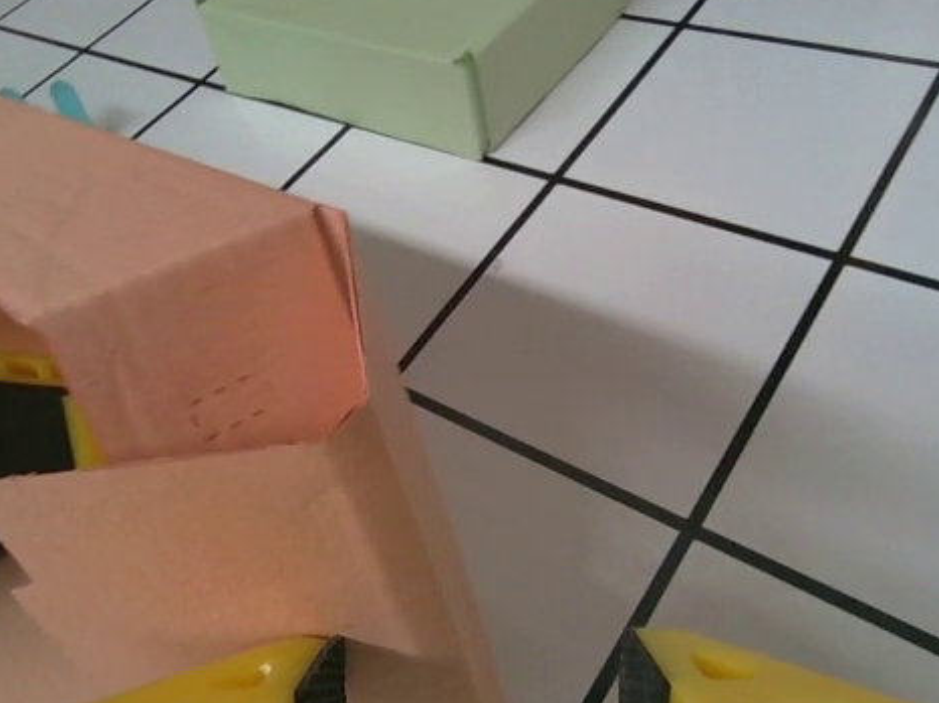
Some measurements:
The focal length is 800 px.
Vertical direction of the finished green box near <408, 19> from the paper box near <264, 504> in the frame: up
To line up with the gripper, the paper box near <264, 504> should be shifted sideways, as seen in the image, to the right.
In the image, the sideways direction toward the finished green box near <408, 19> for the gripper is left.
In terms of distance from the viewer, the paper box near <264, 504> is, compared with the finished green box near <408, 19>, closer.
